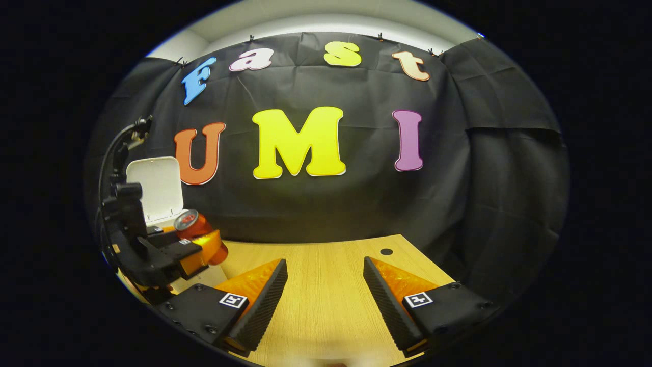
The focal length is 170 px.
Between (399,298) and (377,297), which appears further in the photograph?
(377,297)

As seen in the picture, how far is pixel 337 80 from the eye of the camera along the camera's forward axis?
545mm

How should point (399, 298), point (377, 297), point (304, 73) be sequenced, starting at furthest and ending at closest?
point (304, 73) > point (377, 297) > point (399, 298)

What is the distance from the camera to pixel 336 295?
1.238 feet

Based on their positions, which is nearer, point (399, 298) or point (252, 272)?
point (399, 298)

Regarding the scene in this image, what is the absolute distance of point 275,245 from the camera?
0.670 metres

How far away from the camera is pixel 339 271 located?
0.501m

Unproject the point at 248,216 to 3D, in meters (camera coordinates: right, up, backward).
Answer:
(-0.335, -0.137, -0.623)

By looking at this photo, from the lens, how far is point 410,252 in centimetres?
56.5

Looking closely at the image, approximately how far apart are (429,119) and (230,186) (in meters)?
0.960

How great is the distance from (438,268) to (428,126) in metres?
0.682

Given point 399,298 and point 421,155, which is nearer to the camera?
point 399,298

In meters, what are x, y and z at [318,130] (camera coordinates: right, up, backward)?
(-0.036, 0.249, -0.577)

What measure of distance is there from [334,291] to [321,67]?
97.2 cm

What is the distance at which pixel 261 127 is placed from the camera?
0.564 metres

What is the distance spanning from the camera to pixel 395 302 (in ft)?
0.213

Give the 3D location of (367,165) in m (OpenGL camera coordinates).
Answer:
(0.156, 0.102, -0.615)

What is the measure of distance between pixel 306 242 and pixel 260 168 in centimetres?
41.3

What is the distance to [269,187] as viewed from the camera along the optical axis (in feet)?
1.997

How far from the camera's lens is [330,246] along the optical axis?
67.5cm

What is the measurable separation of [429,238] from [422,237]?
2.20 inches

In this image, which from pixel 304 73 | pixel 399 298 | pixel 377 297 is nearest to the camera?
pixel 399 298

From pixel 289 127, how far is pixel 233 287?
60.6cm
